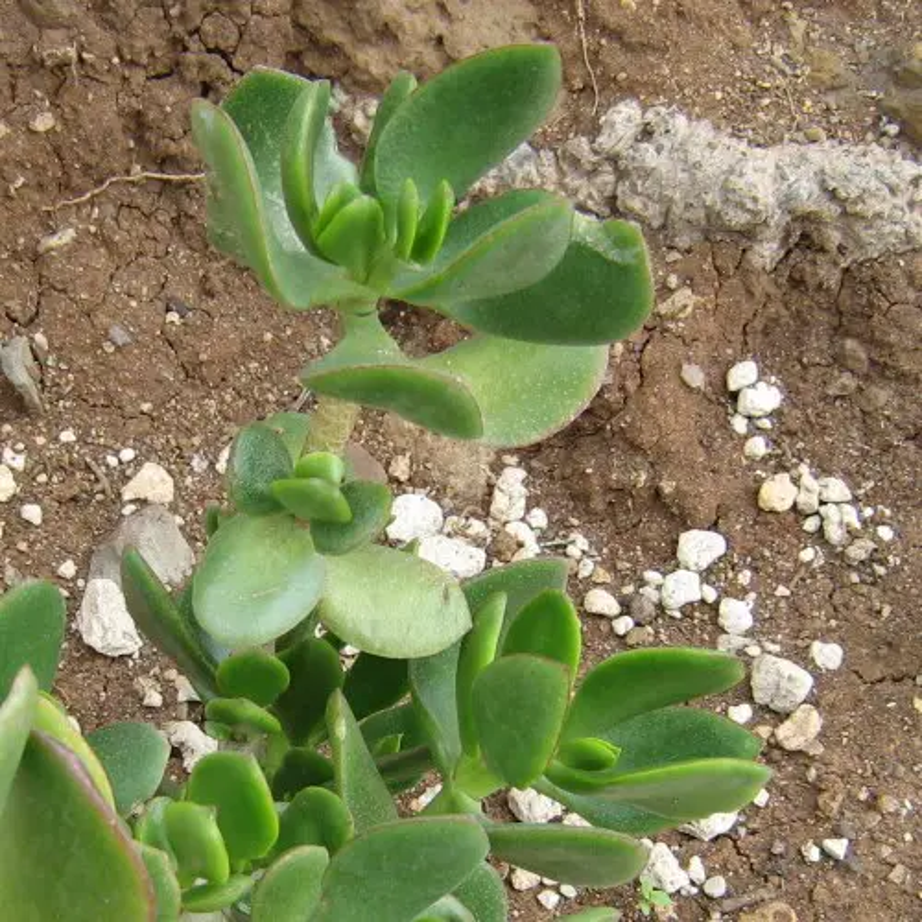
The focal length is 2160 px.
what's the real distance the green leaf at pixel column 574, row 292 to the thick fleshy leaf at pixel column 260, row 201
In cm, please.
I'd say 6.0 cm.
What is the depth value of the green leaf at pixel column 574, row 292, in cm?
About 39.0 cm from the camera.
From where this photo was taken, how far away is the thick fleshy leaf at pixel column 260, row 201, in cm?
That's 37.0 cm.
Find the depth of point column 506, row 133. In cm, please.
About 40.7 cm.
Find the distance between point column 264, row 469 and the camera. In cm, please.
The depth is 41.1 cm.
how far away is point column 570, row 319 from the camera in this shot
In cm, please.
It's roughly 39.2 cm from the lens.
